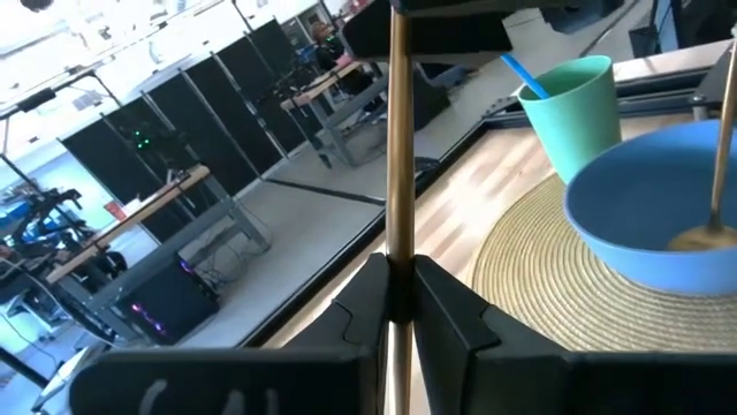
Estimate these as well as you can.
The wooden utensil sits 3.7 cm from the gripper's fingertips.
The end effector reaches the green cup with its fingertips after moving 17.5 cm to the right, 2.6 cm up and 26.0 cm forward.
